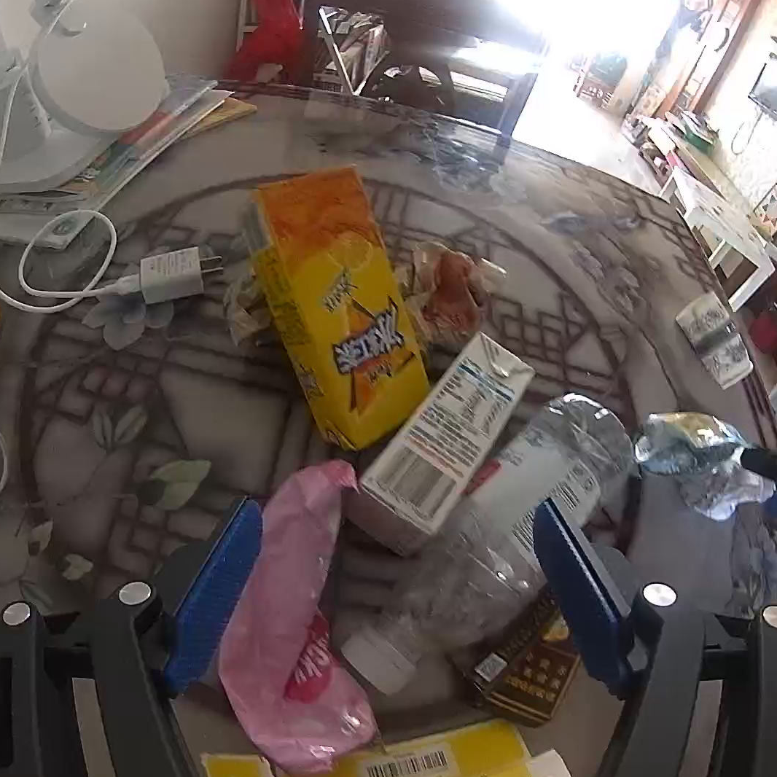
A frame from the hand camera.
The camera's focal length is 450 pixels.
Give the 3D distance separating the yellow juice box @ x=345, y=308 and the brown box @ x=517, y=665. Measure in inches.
That's roughly 7.6 inches.

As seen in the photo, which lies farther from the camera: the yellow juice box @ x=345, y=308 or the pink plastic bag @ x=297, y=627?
the yellow juice box

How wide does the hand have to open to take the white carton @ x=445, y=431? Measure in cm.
My estimate is 3.8 centimetres.

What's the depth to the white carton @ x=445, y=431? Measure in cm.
Depth: 20.2 centimetres.

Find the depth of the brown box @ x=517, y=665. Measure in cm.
18.6 centimetres from the camera.

